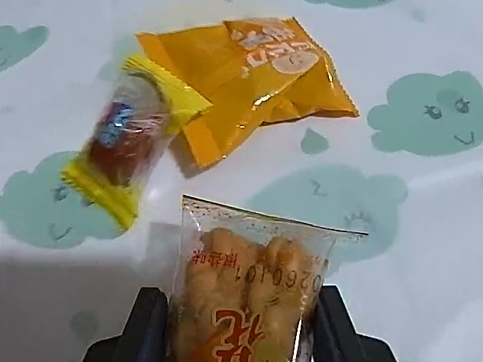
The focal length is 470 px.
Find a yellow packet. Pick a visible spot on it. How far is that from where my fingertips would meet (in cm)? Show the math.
Where the fingertips would meet: at (237, 303), depth ≈ 13.1 cm
Yellow packet: at (153, 105), depth ≈ 17.0 cm
Ahead = object depth − fingertip depth = 17.0 − 13.1 = 3.9 cm
Right of the fingertips ≈ -3.1 cm
Down from the fingertips ≈ -6.3 cm
Straight-line distance = √(ahead² + right² + down²) = √(3.9² + (-3.1)² + (-6.3)²) = 8.0 cm
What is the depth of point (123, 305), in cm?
16.3
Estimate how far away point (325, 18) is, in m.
0.223
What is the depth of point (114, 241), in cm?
17.6
